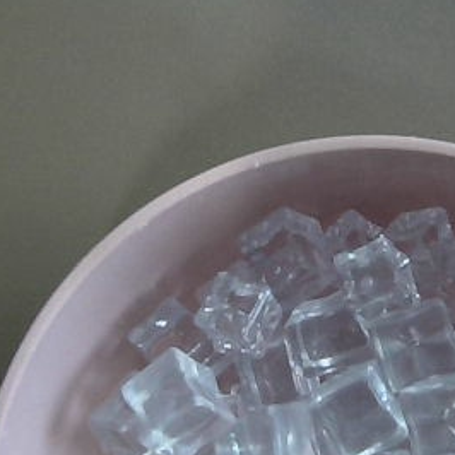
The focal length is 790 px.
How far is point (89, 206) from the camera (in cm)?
29.6
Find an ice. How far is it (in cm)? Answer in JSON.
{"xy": [178, 406], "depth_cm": 22.2}
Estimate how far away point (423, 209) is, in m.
0.25
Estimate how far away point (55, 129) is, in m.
0.29
